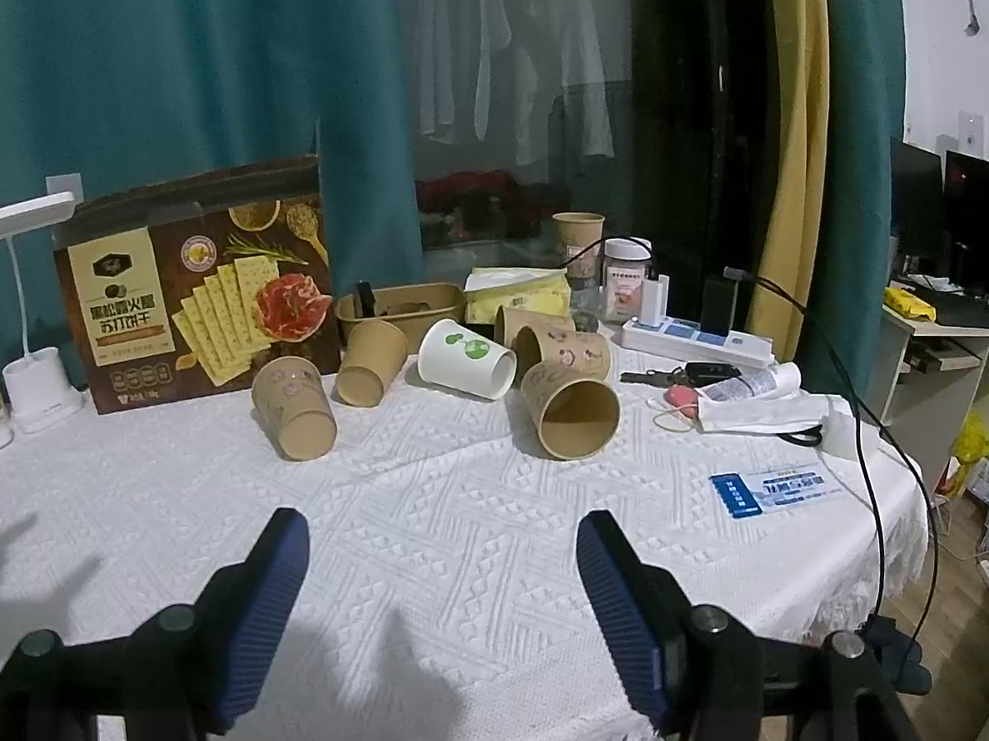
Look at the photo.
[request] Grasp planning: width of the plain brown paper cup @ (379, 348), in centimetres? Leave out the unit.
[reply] 6.0
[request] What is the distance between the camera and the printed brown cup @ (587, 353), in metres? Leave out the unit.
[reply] 0.515
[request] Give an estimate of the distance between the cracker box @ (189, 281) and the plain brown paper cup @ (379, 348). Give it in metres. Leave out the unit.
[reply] 0.238
